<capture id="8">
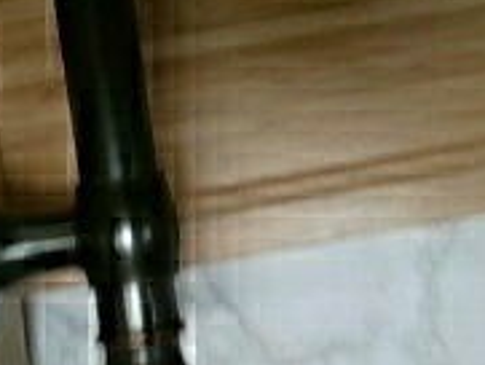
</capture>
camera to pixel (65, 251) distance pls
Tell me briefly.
About 22.3 cm from the camera.
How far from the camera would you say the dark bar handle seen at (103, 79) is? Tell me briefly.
Depth: 22.6 cm.
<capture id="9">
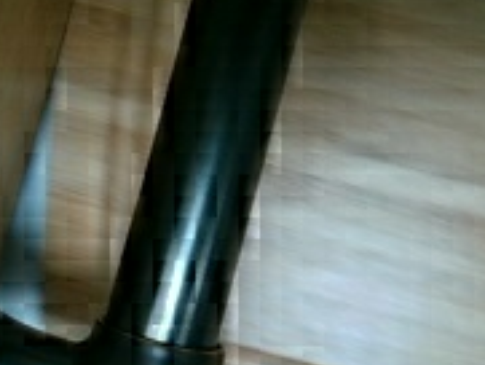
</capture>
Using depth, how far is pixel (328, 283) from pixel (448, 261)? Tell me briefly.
~3.1 cm
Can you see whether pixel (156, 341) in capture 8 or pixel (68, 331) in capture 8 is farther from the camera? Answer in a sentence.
Pixel (68, 331) in capture 8 is deeper.
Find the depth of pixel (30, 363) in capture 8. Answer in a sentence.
I'd estimate 30.0 cm.
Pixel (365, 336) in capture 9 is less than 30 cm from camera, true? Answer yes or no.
Yes.
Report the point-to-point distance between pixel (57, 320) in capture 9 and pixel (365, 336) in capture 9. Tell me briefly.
About 7.9 cm.
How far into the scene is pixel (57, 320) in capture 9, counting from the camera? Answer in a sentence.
Its depth is about 21.8 cm.
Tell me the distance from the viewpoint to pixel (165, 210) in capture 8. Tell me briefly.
About 22.7 cm from the camera.
